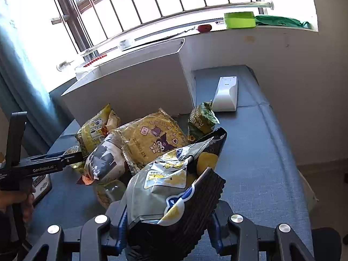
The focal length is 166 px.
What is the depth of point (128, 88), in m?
0.286
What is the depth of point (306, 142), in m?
0.567
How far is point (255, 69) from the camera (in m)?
0.439
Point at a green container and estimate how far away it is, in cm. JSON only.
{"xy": [239, 20], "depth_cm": 33.6}
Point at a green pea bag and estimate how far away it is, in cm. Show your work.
Location: (200, 116)
Edges: (187, 127), (214, 114)
Size in the image = sqrt((214 - 187)**2 + (127 - 114)**2) = 30 px
Actual size ~ 4.3 cm
Depth = focal length * actual size / size in the image = 166 * 4.3 / 30 = 23.8 cm
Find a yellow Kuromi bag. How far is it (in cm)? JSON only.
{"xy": [153, 139], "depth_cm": 22.3}
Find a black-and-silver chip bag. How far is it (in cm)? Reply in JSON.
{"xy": [170, 200], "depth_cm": 8.0}
